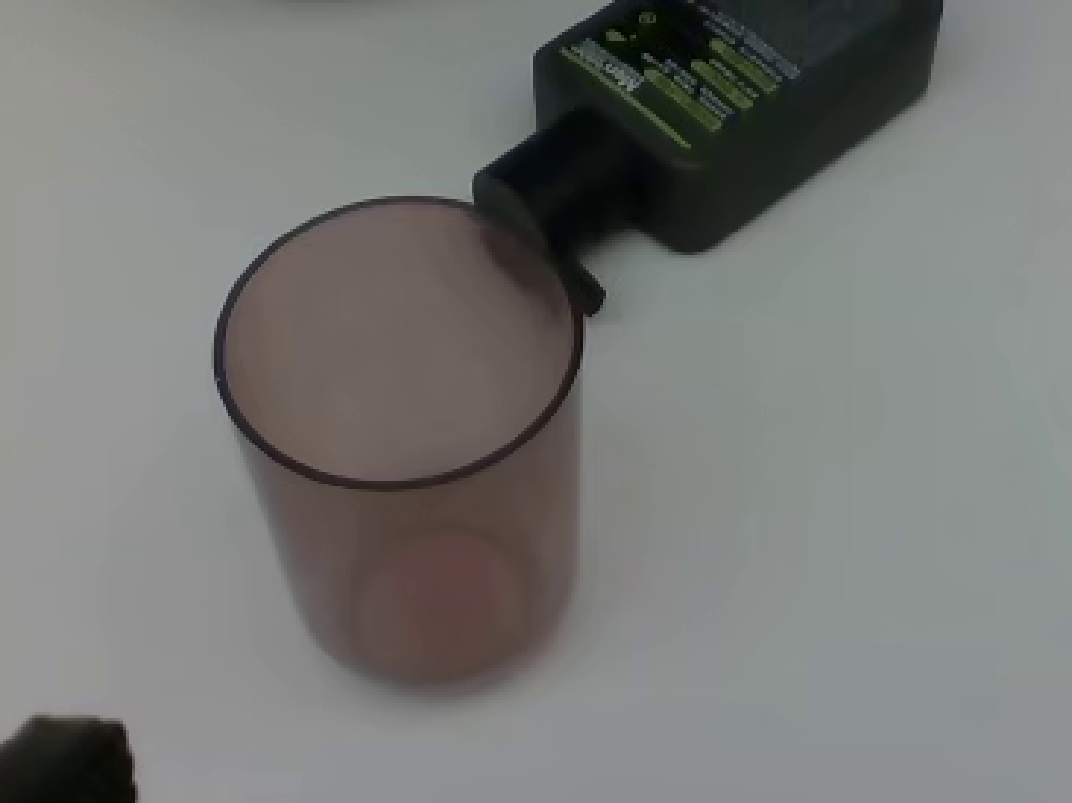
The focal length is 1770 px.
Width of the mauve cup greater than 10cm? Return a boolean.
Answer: false
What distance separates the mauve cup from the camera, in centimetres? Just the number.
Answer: 39.2
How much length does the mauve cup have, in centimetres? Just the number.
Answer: 10.5
